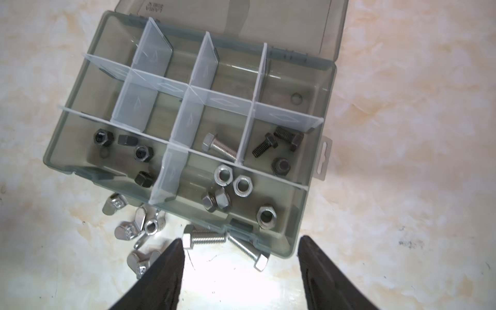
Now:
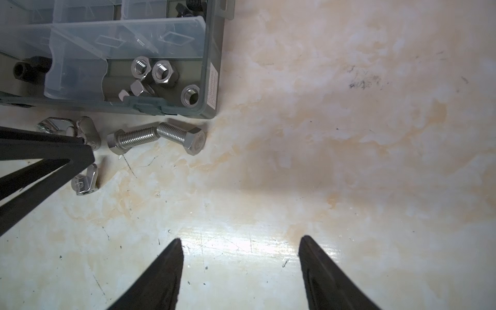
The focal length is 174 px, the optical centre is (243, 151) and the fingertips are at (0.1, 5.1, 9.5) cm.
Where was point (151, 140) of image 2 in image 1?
[219, 242]
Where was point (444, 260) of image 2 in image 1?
out of view
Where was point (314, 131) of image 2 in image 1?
[365, 273]
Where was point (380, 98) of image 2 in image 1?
[422, 260]
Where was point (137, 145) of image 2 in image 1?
[205, 243]
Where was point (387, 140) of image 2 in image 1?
[424, 299]
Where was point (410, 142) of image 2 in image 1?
[443, 305]
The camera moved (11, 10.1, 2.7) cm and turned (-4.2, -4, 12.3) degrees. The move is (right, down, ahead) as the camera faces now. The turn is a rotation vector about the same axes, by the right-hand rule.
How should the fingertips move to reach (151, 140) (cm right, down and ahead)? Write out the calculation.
Same point in image 1: (219, 242)
Lens distortion: small
Without the rotation = (219, 242) rotated by (4.2, 4, -12.3) degrees = (250, 228)
Shift in x = 250 - 151 = 99 px
Pixels from centre = 250 - 243 = 7 px
Depth = (focal length * move right - pixels from centre * move ahead) / shift = (174 * 11 - 7 * 2.7) / 99 = (1914 - 18.9) / 99 = 1895.1 / 99 = 19.1 cm
Right of the camera: about -10.1 cm
Down from the camera: about -1.0 cm
From the fingertips = (right, down, depth) - fingertips = (-10.1, -1.0, 19.1) - (0.1, 5.1, 9.5) = (-10.2, -6.1, 9.6) cm
Would the fingertips close on that exact spot? no
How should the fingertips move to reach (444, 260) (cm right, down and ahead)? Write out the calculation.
Same point in image 1: out of view, so can't triangulate
Depth: about 14.9 cm
Right of the camera: about 17.3 cm
Down from the camera: about 8.7 cm
From the fingertips = (right, down, depth) - fingertips = (17.3, 8.7, 14.9) - (0.1, 5.1, 9.5) = (17.2, 3.6, 5.4) cm
Would the fingertips close on that exact spot? no
